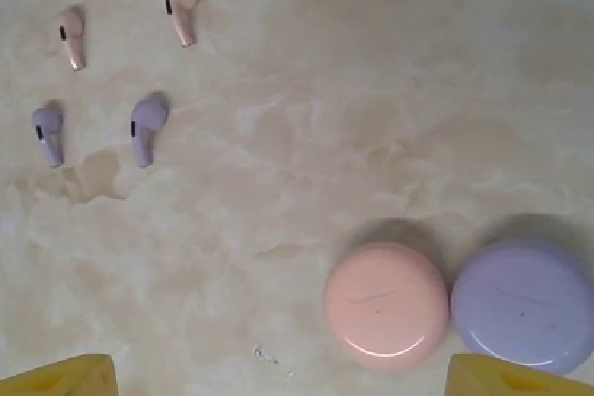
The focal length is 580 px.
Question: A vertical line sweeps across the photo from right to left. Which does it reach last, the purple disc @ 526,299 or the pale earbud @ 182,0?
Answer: The pale earbud

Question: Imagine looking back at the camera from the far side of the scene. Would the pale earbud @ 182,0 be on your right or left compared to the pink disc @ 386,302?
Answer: Right

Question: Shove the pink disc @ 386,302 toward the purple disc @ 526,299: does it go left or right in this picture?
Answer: Right

